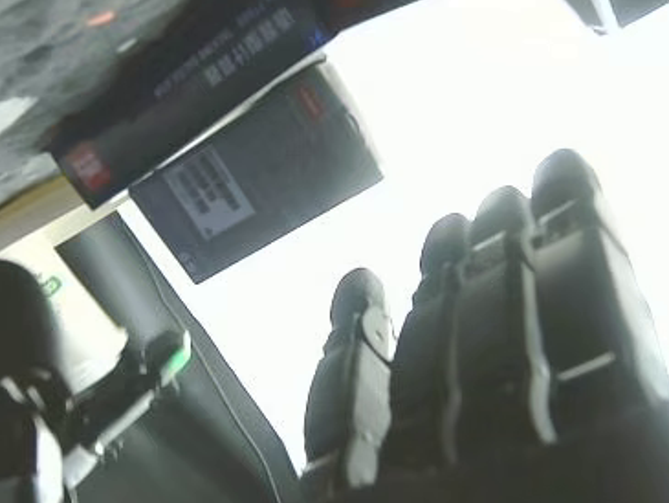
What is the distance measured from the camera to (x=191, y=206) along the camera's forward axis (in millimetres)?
265

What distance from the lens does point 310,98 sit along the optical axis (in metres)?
0.24

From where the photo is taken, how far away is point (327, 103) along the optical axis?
24.1cm

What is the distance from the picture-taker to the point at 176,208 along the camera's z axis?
26.7cm

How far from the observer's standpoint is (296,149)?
250mm

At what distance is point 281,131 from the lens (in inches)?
9.75

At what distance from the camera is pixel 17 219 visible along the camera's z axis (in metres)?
0.33

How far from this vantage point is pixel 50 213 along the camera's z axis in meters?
0.33
